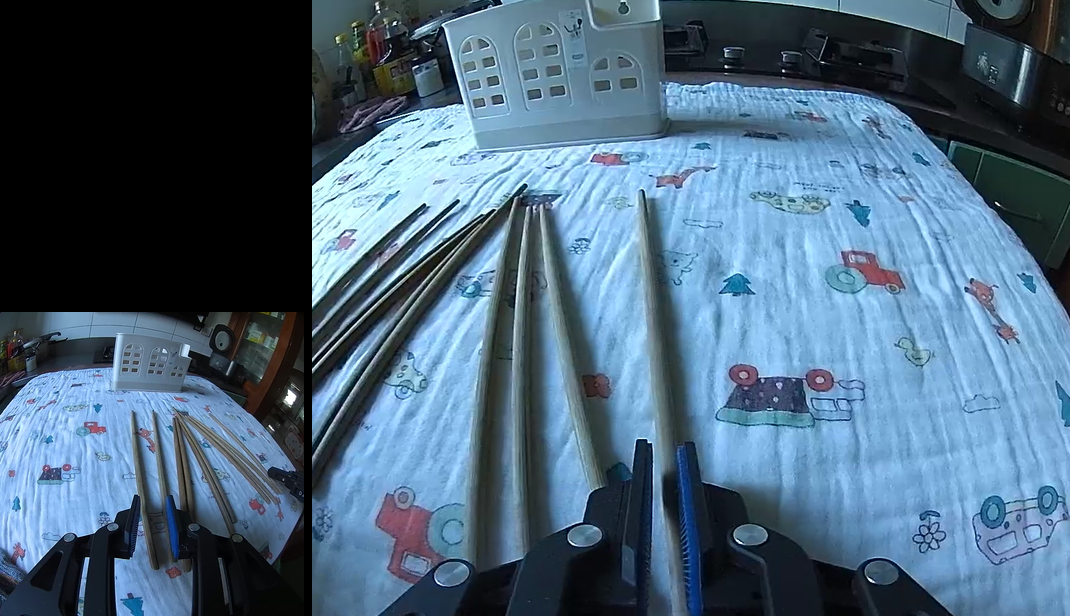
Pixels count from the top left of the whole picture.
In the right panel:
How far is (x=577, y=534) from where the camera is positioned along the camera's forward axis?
0.244ft

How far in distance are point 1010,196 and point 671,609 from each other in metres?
0.872

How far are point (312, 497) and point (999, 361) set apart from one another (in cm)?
31.8

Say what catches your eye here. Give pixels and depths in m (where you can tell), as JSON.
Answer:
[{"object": "rice cooker", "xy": [1007, 35]}, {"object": "white slotted utensil holder", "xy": [557, 77], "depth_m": 0.315}]

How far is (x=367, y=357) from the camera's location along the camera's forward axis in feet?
0.546

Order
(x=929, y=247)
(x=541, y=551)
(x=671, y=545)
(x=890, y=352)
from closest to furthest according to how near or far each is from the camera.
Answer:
(x=541, y=551), (x=671, y=545), (x=890, y=352), (x=929, y=247)

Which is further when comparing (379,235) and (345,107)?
(345,107)

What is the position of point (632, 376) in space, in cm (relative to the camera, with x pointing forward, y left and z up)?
(16.4, 2.3, -2.7)

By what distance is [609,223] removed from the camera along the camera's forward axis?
24.6cm

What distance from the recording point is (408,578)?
0.097 meters

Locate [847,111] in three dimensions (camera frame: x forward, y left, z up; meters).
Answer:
(0.443, -0.187, 0.234)

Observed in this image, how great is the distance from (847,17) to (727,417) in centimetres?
118.6

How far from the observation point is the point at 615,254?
22.2 cm

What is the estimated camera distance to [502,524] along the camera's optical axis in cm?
11.6

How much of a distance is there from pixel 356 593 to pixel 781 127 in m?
0.454

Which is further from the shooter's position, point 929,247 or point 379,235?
point 379,235

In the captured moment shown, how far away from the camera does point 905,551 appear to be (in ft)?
0.360

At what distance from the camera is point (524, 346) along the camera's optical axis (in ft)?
0.558
